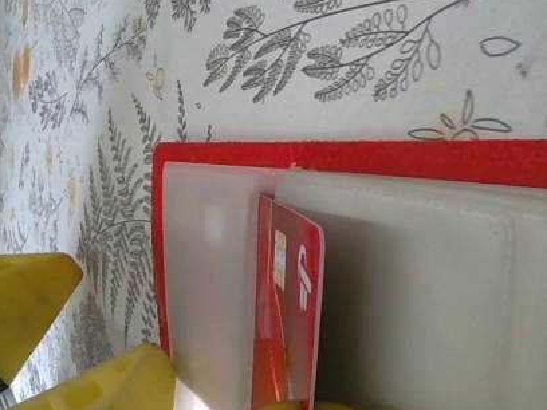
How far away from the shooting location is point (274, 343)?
116 mm

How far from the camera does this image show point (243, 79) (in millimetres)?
142

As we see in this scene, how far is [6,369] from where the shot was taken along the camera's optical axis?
236mm

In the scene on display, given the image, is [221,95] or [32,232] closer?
[221,95]

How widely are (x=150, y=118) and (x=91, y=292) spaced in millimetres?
107

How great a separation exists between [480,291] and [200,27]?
12.3 centimetres

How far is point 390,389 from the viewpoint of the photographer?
0.088m

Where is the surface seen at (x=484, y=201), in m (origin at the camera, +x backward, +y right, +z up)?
(-0.073, 0.030, 0.000)

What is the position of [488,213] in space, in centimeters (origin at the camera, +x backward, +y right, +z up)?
(-7.2, 3.0, -0.1)

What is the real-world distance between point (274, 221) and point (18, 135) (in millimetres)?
373

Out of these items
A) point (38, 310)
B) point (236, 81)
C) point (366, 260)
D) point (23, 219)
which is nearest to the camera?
point (366, 260)

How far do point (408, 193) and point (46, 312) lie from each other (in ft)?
0.678

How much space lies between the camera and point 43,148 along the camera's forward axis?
34.9 cm

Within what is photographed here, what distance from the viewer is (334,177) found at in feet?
0.335

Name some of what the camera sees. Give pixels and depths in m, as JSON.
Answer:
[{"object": "holder", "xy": [431, 161], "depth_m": 0.088}]

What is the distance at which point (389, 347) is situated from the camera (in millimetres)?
88

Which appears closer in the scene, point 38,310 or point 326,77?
point 326,77

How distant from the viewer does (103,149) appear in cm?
24.1
